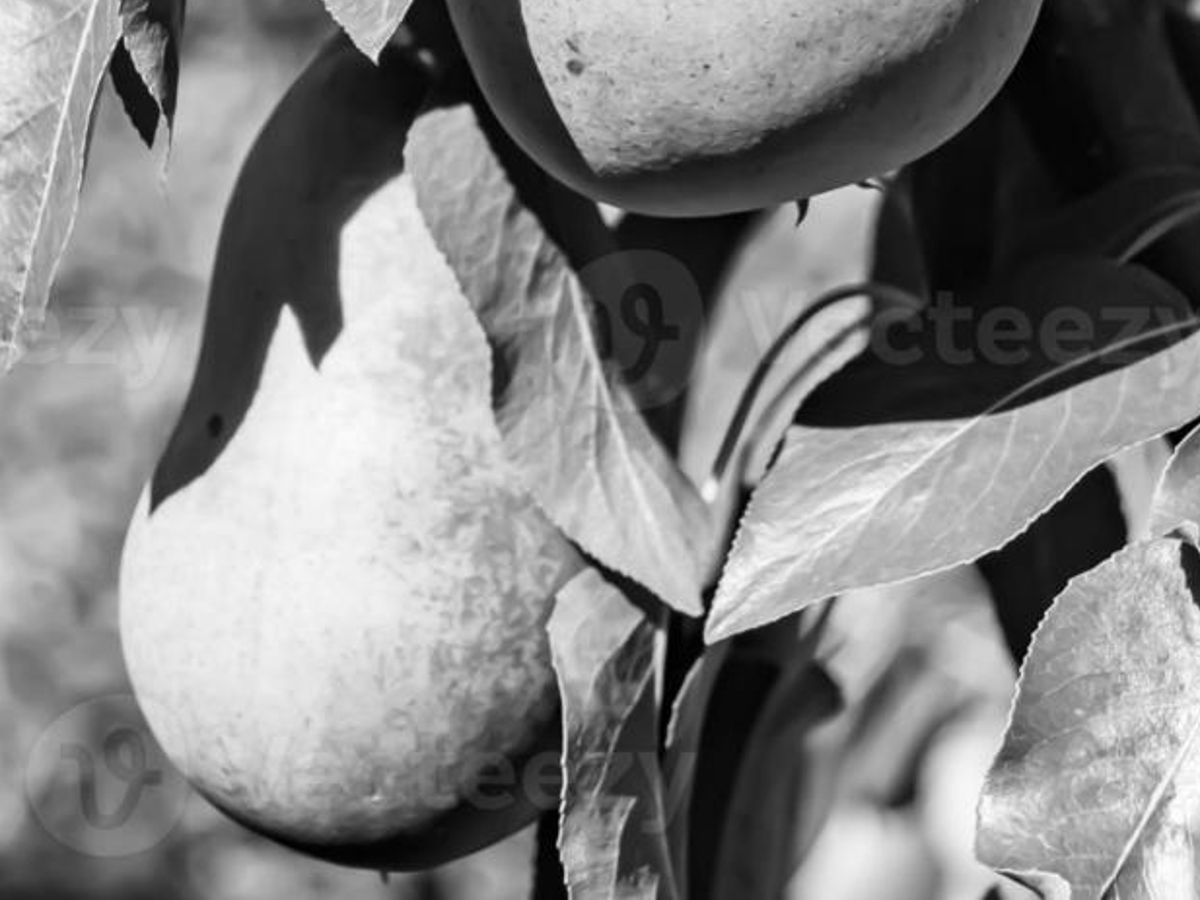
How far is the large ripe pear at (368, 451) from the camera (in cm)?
87.6
